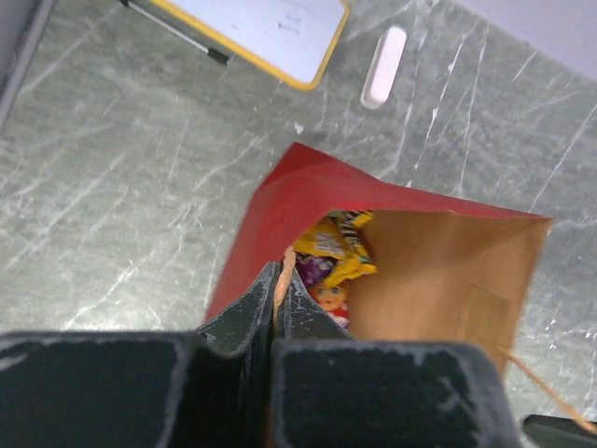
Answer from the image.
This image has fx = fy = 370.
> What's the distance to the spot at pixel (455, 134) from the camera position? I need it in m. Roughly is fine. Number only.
0.54
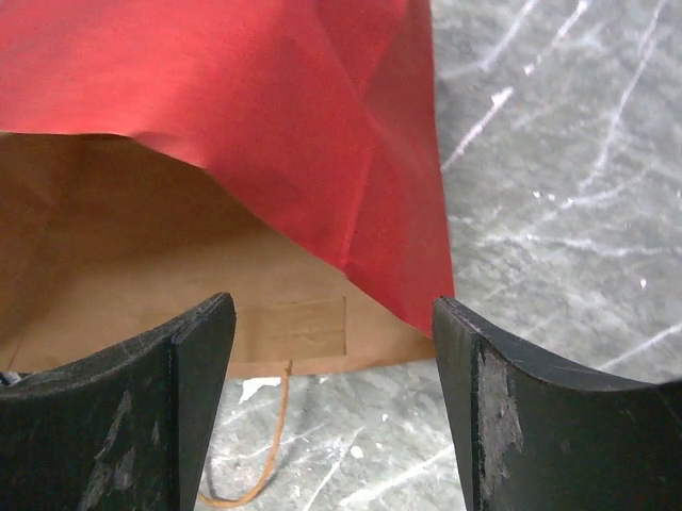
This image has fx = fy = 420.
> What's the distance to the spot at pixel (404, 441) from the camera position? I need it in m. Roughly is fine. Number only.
0.27
